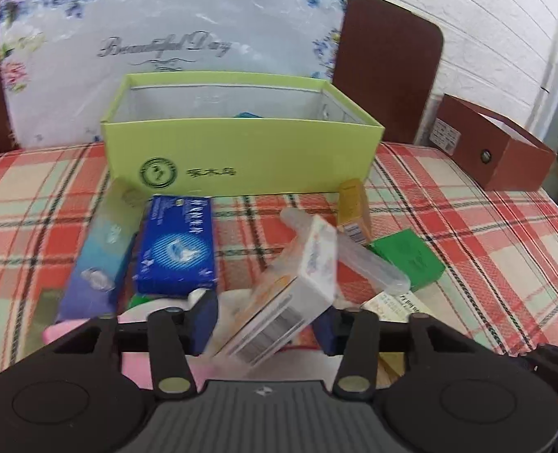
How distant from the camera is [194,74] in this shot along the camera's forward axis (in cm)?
35.0

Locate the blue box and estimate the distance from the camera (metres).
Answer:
[178, 253], 0.209 metres

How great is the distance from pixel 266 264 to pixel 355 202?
11.1 cm

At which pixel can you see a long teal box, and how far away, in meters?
(102,257), 0.193 meters

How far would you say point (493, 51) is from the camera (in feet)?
1.516

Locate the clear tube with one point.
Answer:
[354,257]

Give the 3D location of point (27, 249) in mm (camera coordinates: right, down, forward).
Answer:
(-229, 22, 208)

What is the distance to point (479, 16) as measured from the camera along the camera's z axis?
15.76 inches

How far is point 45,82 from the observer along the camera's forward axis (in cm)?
28.5

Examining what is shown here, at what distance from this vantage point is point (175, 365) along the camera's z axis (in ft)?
0.219

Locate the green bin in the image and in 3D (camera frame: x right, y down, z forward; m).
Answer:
(243, 150), at (-0.033, -0.071, 0.277)

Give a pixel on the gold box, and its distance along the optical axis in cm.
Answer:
[354, 208], 28.9 cm

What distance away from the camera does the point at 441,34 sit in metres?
0.401

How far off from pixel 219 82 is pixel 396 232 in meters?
0.291

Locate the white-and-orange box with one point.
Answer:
[292,294]

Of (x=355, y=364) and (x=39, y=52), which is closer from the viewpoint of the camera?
(x=355, y=364)

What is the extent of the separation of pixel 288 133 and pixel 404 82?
0.315 m

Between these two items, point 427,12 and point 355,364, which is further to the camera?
point 427,12

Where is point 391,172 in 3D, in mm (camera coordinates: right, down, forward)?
(165, -77, 417)

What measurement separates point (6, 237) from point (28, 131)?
214 mm

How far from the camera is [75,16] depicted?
247 mm

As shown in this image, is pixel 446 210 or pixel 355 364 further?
pixel 446 210

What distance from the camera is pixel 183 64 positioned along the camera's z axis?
345 mm
